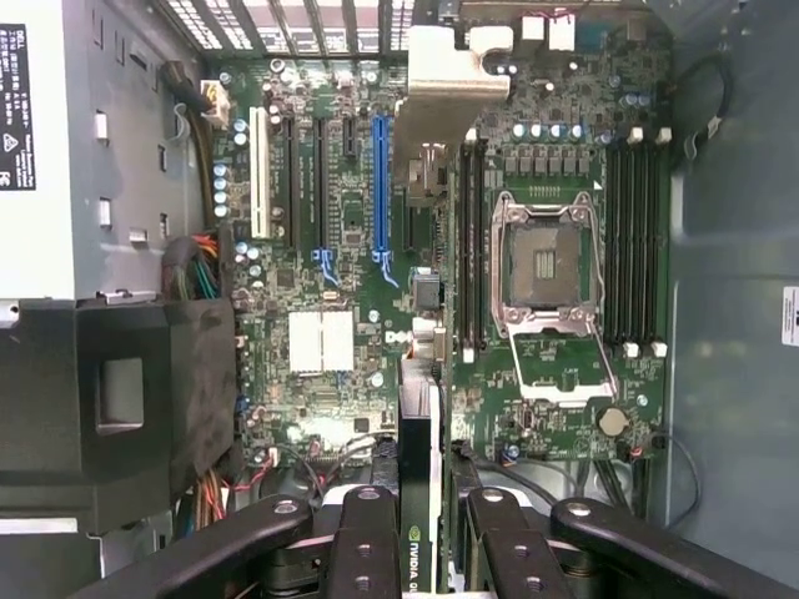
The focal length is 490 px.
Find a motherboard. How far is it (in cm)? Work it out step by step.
Position in the image: (556, 209)
Edge pixels: (234, 250), (665, 241)
Size in the image = √((665 - 234)² + (250 - 241)²) = 431 px
True size ≈ 30.4 cm
Distance = focal length · true size / size in the image = 490 · 30.4 / 431 = 34.6 cm
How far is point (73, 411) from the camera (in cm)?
19.9
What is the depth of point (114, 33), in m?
0.230
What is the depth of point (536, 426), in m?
0.357
